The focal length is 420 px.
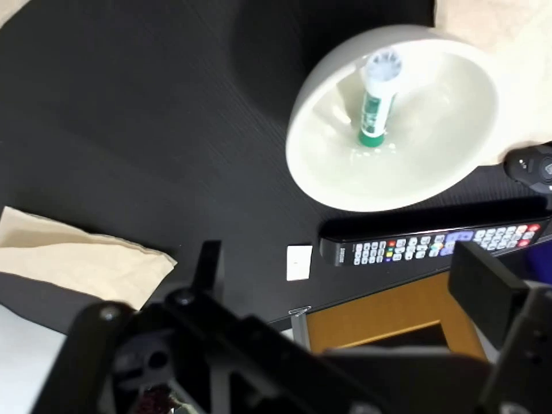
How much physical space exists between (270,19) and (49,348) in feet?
2.005

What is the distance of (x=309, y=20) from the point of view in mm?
254

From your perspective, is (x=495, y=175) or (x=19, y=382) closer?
(x=495, y=175)

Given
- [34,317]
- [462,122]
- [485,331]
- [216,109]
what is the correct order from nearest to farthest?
[485,331]
[462,122]
[216,109]
[34,317]

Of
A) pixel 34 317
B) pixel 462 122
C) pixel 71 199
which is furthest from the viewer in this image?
pixel 34 317

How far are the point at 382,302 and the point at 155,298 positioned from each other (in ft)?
0.929

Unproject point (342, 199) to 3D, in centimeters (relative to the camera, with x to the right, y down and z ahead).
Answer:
(4.6, -0.5, 29.4)

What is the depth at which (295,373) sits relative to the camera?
8.1cm

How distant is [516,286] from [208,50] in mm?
212

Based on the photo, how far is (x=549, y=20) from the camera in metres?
0.268

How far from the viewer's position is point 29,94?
0.271 metres

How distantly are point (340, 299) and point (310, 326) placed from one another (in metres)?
0.062

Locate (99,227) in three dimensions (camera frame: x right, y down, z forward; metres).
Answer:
(-0.163, 0.019, 0.383)

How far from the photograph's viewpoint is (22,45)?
24.5 centimetres

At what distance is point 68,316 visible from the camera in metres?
0.506

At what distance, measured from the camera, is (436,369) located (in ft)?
0.303

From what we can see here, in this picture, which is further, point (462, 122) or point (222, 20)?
point (462, 122)

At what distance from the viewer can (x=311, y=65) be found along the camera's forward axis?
10.88 inches

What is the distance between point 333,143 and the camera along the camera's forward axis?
29.3cm

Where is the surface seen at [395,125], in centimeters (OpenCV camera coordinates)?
(8.4, -5.7, 30.2)

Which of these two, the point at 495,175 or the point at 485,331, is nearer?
the point at 485,331

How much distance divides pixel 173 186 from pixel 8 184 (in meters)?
0.131

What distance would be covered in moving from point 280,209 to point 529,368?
12.14 inches
